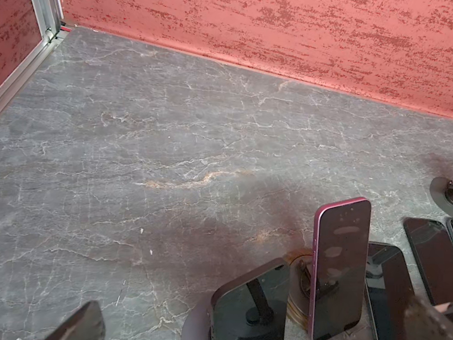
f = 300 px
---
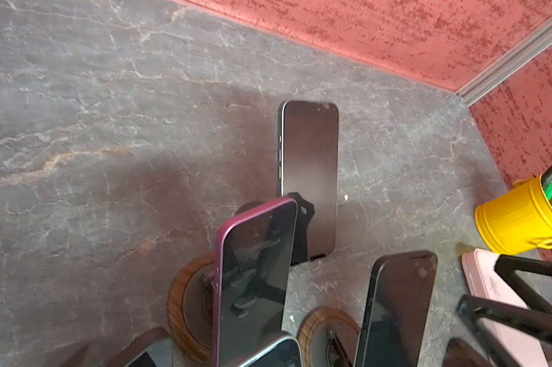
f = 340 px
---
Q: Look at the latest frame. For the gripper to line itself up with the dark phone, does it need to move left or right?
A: right
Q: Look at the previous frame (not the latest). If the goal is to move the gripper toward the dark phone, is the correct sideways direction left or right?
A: right
